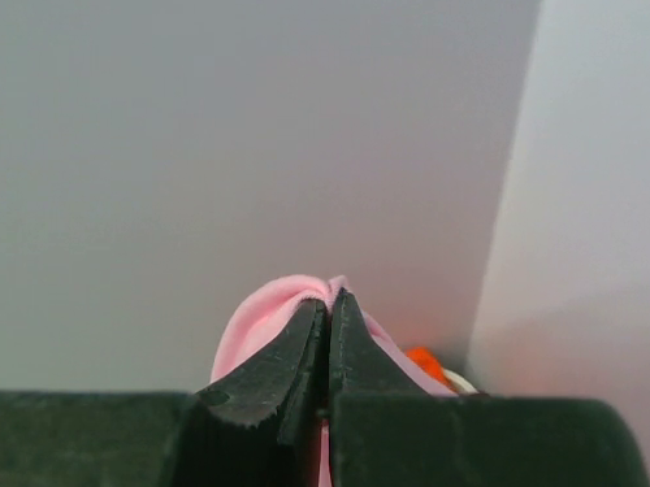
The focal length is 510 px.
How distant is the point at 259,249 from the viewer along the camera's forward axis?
1.690ft

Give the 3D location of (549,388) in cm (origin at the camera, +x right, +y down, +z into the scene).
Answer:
(20.9, 13.6, 46.5)

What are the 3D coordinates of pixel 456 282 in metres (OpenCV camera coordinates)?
(0.154, 0.045, 0.589)

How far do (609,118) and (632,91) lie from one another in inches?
1.11

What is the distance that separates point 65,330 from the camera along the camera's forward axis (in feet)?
1.80

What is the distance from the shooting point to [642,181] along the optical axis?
30.1 centimetres

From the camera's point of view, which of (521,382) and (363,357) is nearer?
(363,357)

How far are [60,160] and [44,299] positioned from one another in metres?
0.17

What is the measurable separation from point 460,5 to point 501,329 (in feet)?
1.13

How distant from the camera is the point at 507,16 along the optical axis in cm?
39.5

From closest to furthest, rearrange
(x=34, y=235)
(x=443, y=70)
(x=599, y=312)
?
1. (x=599, y=312)
2. (x=443, y=70)
3. (x=34, y=235)

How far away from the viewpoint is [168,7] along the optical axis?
1.182 ft

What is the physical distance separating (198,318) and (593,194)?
410mm

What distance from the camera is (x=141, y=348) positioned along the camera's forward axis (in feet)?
1.91

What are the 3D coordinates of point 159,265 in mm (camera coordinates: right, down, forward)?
(-162, 22, 510)

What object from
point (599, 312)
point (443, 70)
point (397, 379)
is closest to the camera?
point (397, 379)

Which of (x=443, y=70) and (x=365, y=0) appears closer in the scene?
(x=365, y=0)

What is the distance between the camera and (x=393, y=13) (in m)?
0.38

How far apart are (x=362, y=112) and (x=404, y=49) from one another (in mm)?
61

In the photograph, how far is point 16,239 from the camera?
467mm

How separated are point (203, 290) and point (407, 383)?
480 mm

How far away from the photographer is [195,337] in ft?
1.92

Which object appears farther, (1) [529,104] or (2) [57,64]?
(1) [529,104]
